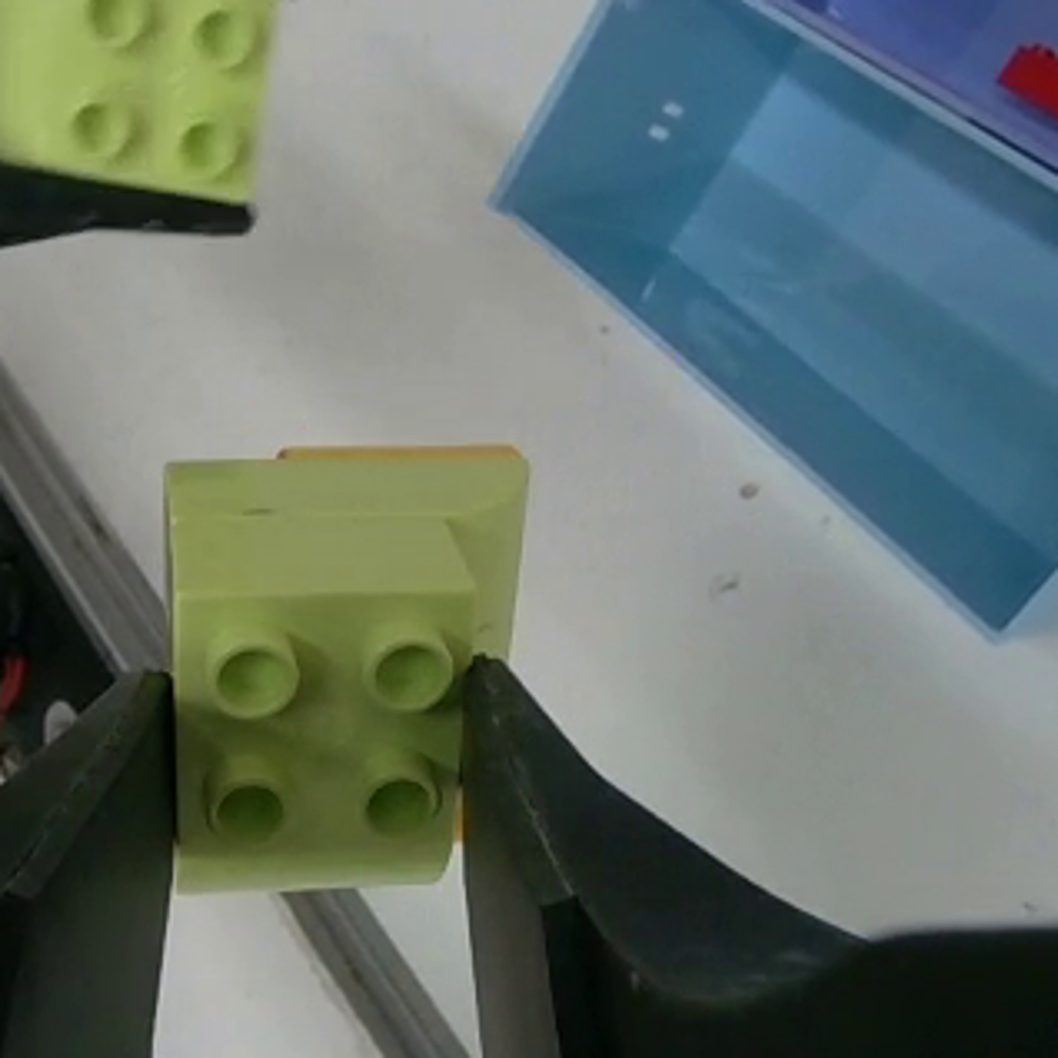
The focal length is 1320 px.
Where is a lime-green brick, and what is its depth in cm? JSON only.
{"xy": [337, 587], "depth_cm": 13.8}
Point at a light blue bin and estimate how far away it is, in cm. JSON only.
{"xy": [1016, 380], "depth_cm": 30.9}
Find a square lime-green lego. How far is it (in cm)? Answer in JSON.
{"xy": [114, 64], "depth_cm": 19.5}
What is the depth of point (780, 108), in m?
0.36
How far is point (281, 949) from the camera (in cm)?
50.1
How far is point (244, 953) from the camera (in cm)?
51.8
